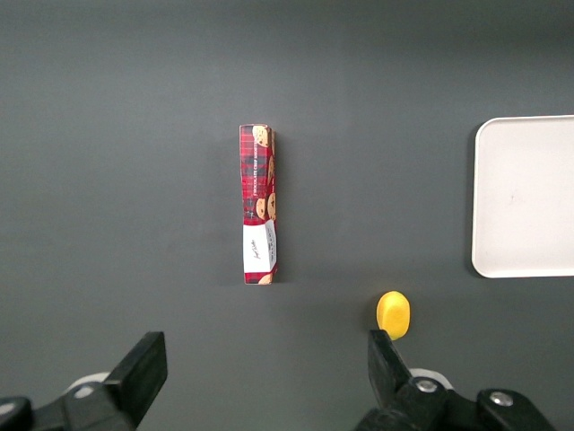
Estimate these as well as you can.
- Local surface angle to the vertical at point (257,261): 85°
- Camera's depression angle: 84°
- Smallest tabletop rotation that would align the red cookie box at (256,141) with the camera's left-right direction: 89°
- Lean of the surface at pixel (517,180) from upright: 89°
